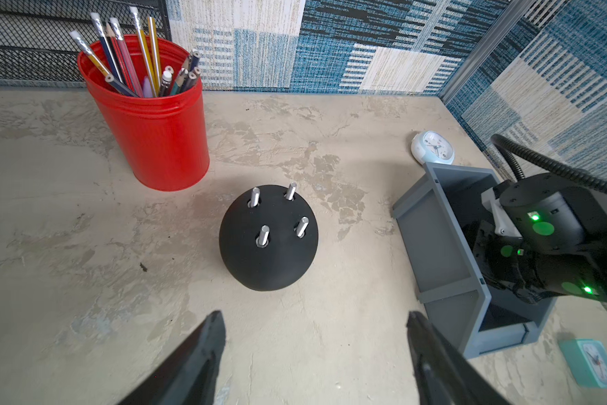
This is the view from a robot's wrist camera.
1. I need the gripper to get away from the tall red cylindrical cup @ 156,127. In the image, should it go down or up?
Down
2. Please determine whether the grey bin @ 478,315 exceeds 20 centimeters in straight-line distance from the gripper's fingertips. Reply YES or NO.
YES
3. Going by the photo, to move the tall red cylindrical cup @ 156,127 to where the grey bin @ 478,315 is, would you go right or left?
Right
4. With a forward move of 40 centimeters, do the fingertips end up beyond where they'd be level with the tall red cylindrical cup @ 156,127? Reply YES or NO.
YES
